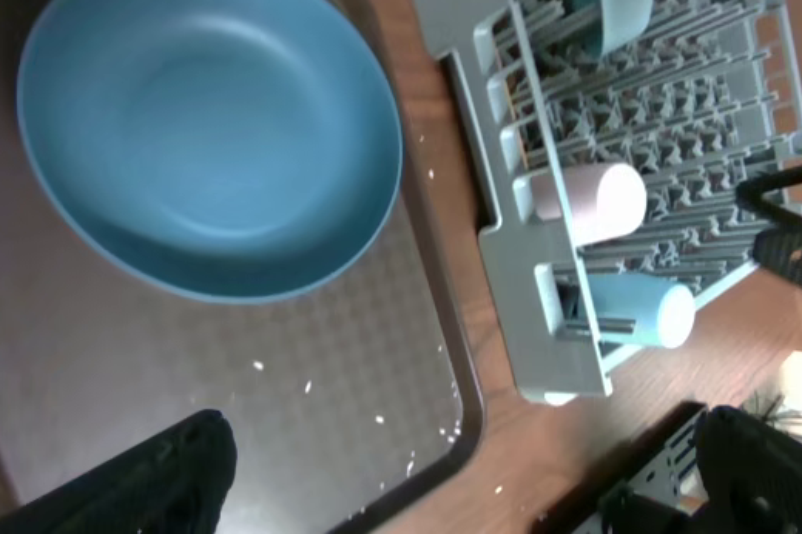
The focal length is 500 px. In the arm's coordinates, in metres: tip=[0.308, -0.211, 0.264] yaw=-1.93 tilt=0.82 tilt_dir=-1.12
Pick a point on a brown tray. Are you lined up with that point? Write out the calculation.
Brown tray: pixel (99, 355)
Spot straight below the gripper: (199, 344)
Offset right in the image ~ -0.050 m
Offset up in the image ~ -0.005 m
Image right, in the arm's axes = (cos(yaw), sin(yaw)) = (cos(-1.93), sin(-1.93)) = (-0.352, -0.936)
Image up, in the arm's axes = (-sin(yaw), cos(yaw)) = (0.936, -0.352)
Move = offset right * image right + offset up * image up = -0.050 * (-0.352, -0.936) + (-0.005) * (0.936, -0.352) = (0.013, 0.049) m
Target = tip + move = (0.308, -0.211) + (0.013, 0.049) = (0.321, -0.162) m
Distance to move = sqrt(0.013**2 + 0.049**2) = 0.051 m
Lined up (within 0.02 m)? 0.051 >= 0.02, so no
